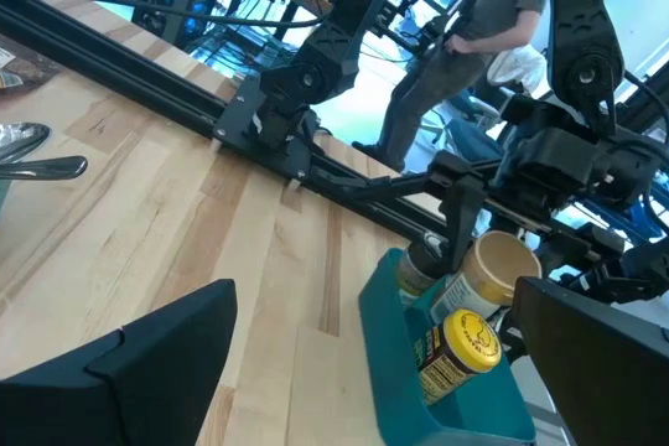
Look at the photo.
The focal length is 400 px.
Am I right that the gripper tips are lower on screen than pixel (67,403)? No
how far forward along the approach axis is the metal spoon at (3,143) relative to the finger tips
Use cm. 15.1cm
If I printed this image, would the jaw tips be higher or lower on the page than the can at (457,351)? Higher
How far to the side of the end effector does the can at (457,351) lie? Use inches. 2.9in right
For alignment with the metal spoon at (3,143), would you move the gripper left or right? Left
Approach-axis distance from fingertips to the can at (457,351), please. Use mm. 157mm
